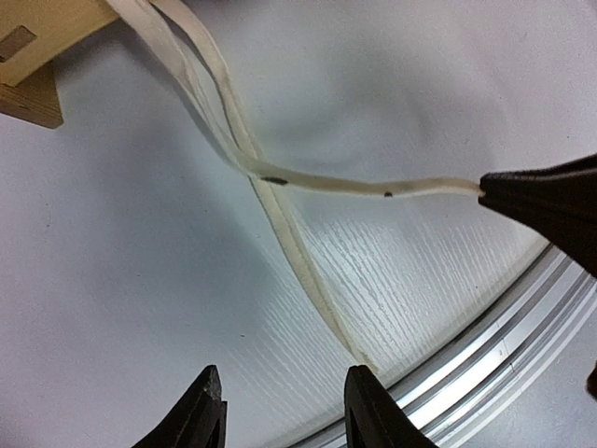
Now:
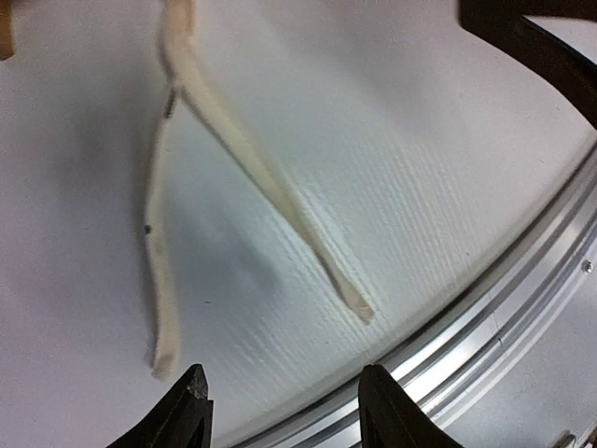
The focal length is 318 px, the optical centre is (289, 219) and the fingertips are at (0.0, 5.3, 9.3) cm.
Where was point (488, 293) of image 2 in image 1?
[501, 318]
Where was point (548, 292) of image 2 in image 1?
[563, 314]
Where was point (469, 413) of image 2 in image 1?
[483, 433]
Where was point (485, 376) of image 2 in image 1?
[496, 399]
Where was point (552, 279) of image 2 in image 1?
[568, 300]
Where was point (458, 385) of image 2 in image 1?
[468, 407]
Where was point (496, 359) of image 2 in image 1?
[508, 383]
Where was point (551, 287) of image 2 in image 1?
[566, 308]
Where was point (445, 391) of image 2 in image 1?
[455, 414]
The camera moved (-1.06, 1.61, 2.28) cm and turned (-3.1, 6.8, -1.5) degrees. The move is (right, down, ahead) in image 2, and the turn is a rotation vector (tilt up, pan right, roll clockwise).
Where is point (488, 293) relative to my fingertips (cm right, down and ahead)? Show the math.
Same point in image 1: (501, 318)
Lens distortion: too large to triangulate
Depth ≈ 17.5 cm
Right of the camera ≈ 12.9 cm
Down from the camera ≈ 4.8 cm
From the fingertips = (right, down, depth) - fingertips = (12.9, 4.8, 17.5) - (0.0, 5.3, 9.3) = (12.9, -0.5, 8.2) cm
Between the fingers? no
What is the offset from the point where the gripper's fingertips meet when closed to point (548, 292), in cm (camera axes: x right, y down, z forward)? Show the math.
Same point in image 1: (563, 314)
Lens distortion: too large to triangulate
Depth ≈ 19.2 cm
Right of the camera ≈ 20.9 cm
Down from the camera ≈ 5.9 cm
From the fingertips = (right, down, depth) - fingertips = (20.9, 5.9, 19.2) - (0.0, 5.3, 9.3) = (20.9, 0.6, 9.9) cm
Between the fingers? no
